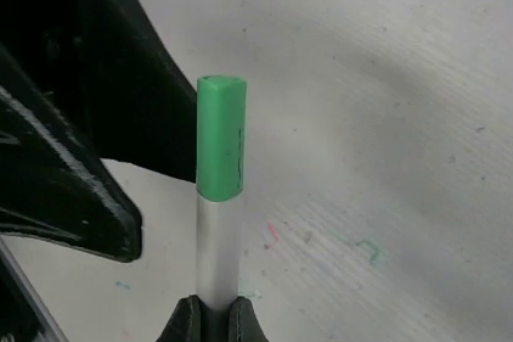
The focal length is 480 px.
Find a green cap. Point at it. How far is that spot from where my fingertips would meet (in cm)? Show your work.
Where the fingertips would meet: pixel (215, 286), depth ≈ 14.9 cm
Green cap: pixel (219, 93), depth ≈ 11.0 cm
Forward = object depth − fingertip depth = 11.0 − 14.9 = -3.9 cm
Right of the fingertips ≈ 0.1 cm
Down from the fingertips ≈ -4.9 cm
Distance = √(forward² + right² + down²) = √((-3.9)² + 0.1² + (-4.9)²) = 6.3 cm
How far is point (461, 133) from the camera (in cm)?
23.7
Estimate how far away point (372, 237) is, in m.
0.262
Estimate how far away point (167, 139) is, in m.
0.146
